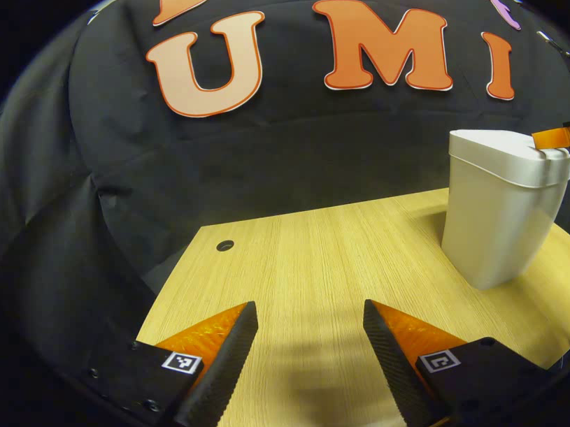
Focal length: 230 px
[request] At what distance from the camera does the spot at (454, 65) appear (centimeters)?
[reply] 34.4 cm
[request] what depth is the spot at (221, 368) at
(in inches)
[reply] 3.0 in
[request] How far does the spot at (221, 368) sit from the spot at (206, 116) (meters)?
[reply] 0.563 m
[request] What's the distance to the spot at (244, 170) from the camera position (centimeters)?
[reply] 58.3 cm
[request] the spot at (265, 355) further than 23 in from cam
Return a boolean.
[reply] false
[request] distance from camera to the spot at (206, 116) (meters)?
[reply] 0.485 m
